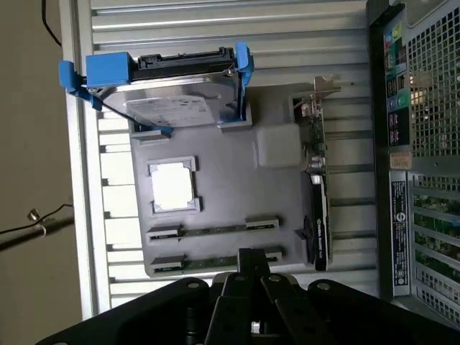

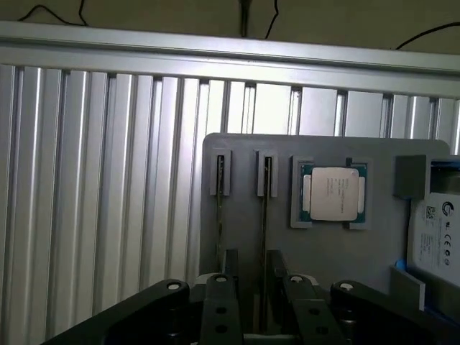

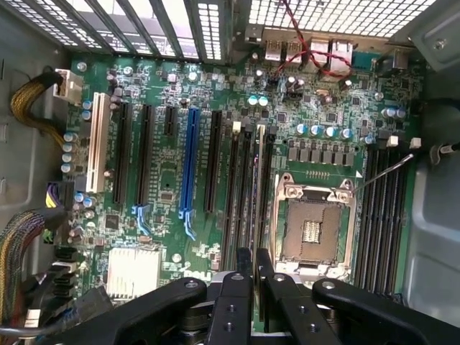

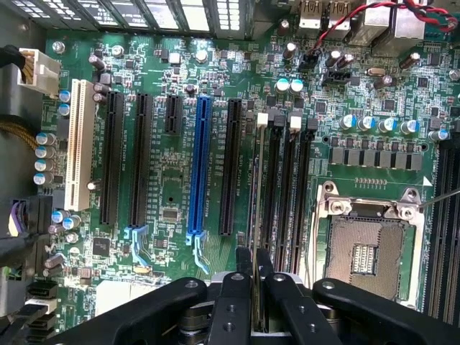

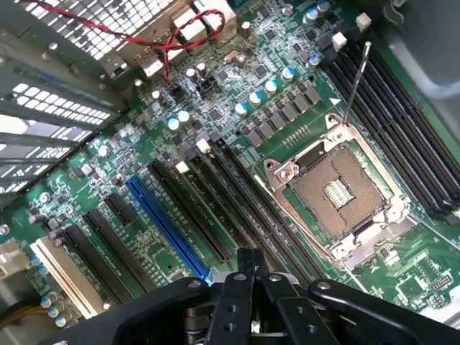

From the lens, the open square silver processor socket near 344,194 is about 0.209 m away.
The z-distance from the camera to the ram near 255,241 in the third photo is 0.254 m.
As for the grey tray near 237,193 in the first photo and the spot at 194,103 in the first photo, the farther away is the grey tray near 237,193 in the first photo.
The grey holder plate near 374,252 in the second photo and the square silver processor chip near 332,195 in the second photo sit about 0.065 m from each other.
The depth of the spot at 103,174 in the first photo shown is 0.337 m.
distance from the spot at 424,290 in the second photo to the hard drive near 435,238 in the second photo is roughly 0.038 m
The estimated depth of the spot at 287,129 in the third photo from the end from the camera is 0.257 m.
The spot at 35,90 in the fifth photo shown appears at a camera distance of 0.125 m.
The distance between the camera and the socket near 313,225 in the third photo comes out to 0.259 m.
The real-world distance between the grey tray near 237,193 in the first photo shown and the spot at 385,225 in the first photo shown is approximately 0.171 m.
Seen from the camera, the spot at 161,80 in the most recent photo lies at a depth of 0.208 m.
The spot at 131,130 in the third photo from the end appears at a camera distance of 0.254 m.
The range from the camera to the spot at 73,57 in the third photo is 0.253 m.
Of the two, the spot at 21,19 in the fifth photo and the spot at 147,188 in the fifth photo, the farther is the spot at 147,188 in the fifth photo.
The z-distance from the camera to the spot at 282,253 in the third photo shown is 0.258 m.
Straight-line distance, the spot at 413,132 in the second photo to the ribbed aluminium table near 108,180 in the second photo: 0.268 m.
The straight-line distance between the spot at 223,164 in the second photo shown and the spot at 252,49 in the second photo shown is 0.106 m.
